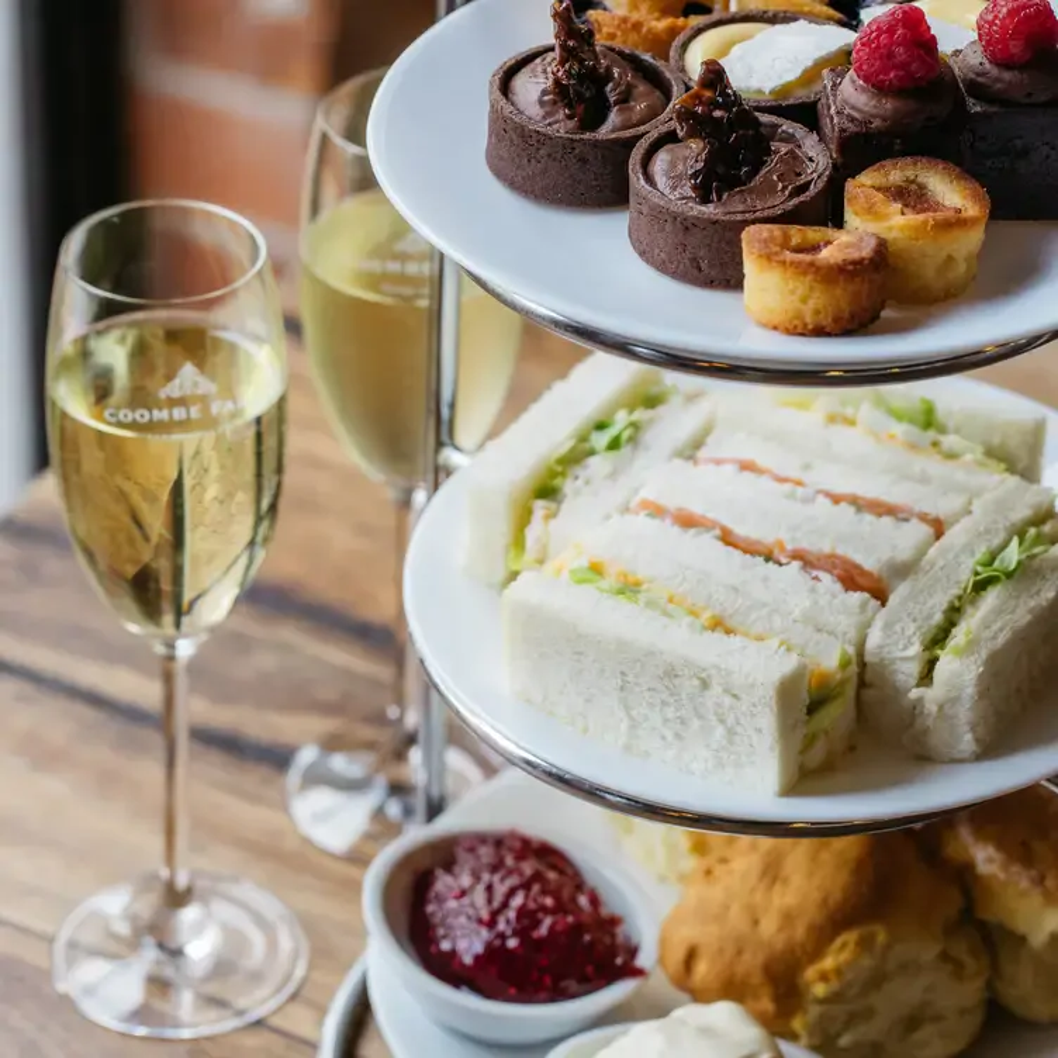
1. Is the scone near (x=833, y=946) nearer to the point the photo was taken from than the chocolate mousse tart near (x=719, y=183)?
nope
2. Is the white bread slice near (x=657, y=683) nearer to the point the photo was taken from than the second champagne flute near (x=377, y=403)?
yep
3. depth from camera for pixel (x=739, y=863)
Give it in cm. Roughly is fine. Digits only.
70
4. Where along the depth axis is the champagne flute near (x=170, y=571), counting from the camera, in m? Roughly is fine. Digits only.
0.70
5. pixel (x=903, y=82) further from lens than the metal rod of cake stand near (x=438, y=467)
nope
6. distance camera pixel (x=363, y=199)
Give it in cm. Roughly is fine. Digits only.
79
